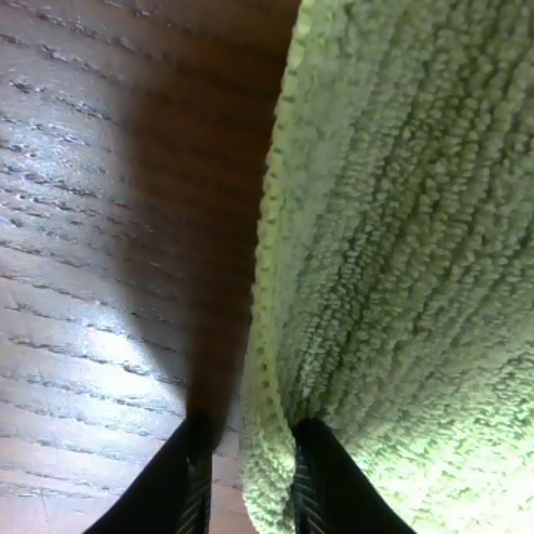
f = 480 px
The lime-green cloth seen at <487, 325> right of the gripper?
Yes

